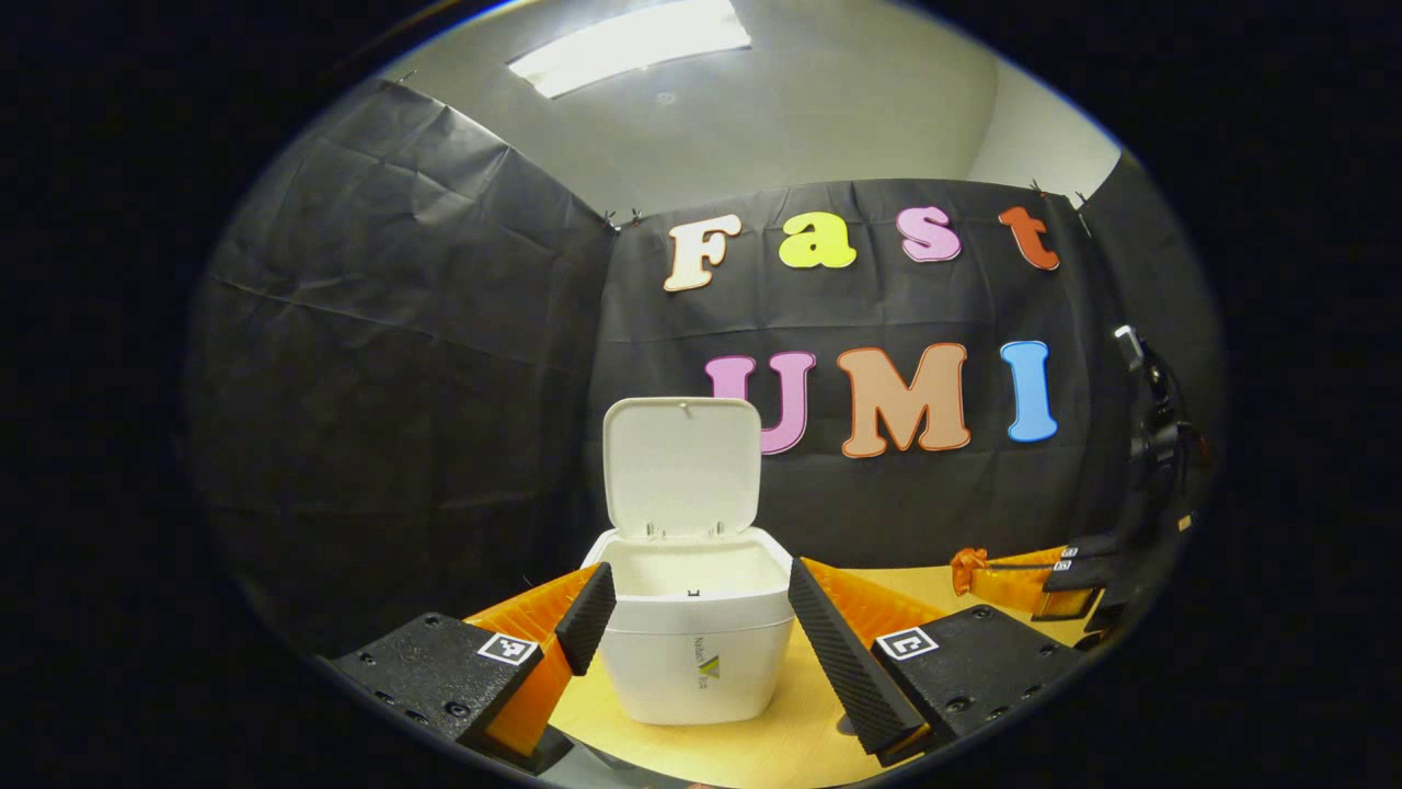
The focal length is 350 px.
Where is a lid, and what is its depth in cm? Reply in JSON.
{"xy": [679, 439], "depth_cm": 41.9}
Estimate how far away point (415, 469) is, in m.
0.48
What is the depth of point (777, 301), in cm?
94.0
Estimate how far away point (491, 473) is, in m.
0.68
